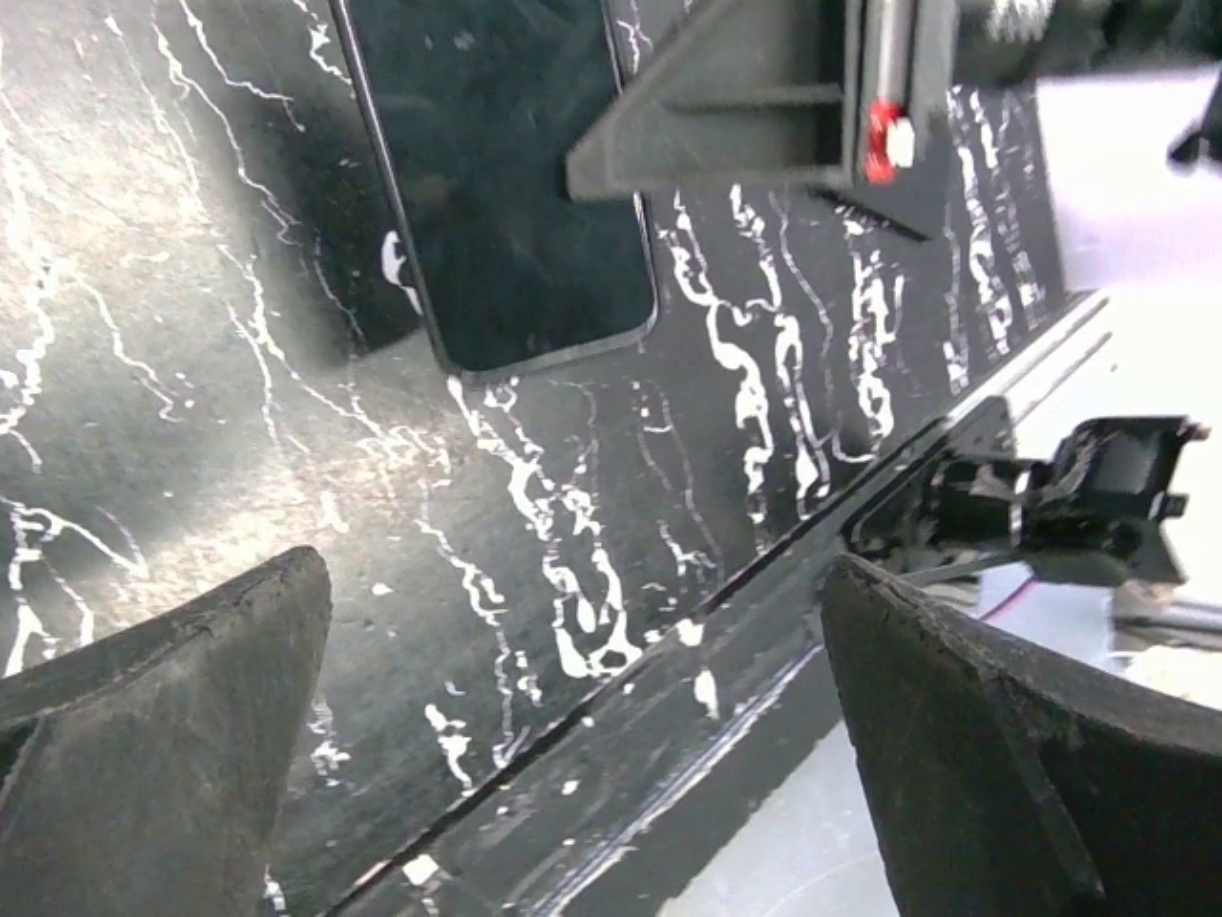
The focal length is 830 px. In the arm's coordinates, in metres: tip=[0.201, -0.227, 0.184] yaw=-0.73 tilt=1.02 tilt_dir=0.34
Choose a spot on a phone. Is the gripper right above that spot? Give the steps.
Phone: pixel (485, 77)
Where the gripper would land: (273, 502)
Gap right in the image: about 0.031 m
Gap up in the image: about 0.123 m
Image right, in the arm's axes = (cos(yaw), sin(yaw)) = (cos(-0.73), sin(-0.73)) = (0.745, -0.667)
Image up, in the arm's axes = (-sin(yaw), cos(yaw)) = (0.667, 0.745)
Move = gap right * image right + gap up * image up = 0.031 * (0.745, -0.667) + 0.123 * (0.667, 0.745) = (0.105, 0.071) m
New position = tip + move = (0.201, -0.227) + (0.105, 0.071) = (0.306, -0.156) m
Length of the move = sqrt(0.105^2 + 0.071^2) = 0.127 m
Lined up (within 0.02 m)? 0.127 >= 0.02, so no
